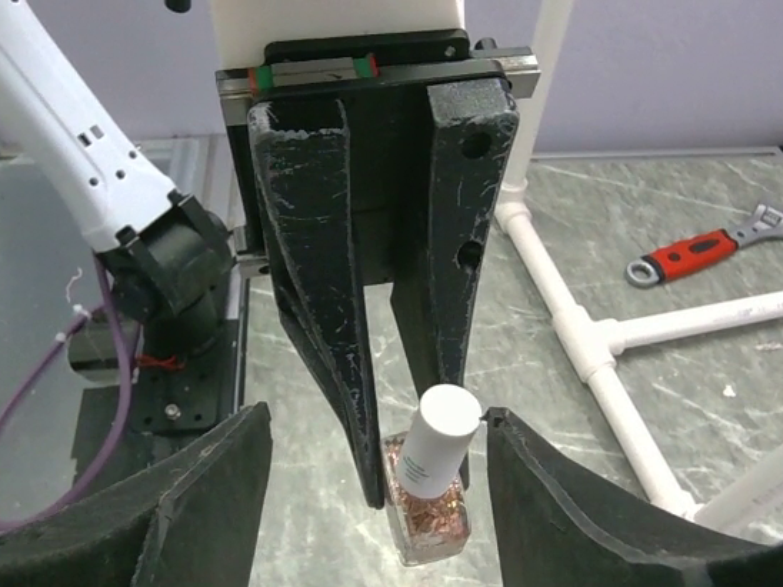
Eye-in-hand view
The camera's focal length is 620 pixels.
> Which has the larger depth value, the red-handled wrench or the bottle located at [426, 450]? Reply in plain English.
The red-handled wrench is the farther one.
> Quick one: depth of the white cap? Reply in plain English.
Roughly 0.14 m from the viewpoint.
